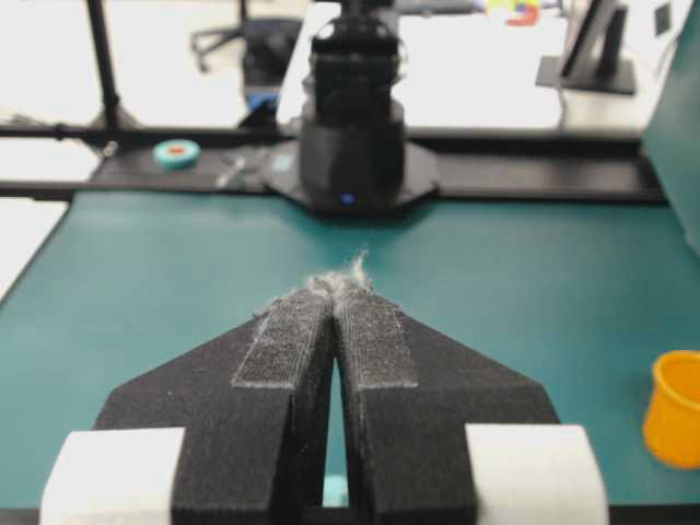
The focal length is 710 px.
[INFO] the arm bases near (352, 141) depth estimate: 0.750 m.
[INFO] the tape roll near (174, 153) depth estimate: 0.879 m.
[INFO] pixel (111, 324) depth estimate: 0.604 m.
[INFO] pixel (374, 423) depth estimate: 0.083 m.
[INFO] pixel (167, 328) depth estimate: 0.601 m.
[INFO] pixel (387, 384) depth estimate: 0.091 m.
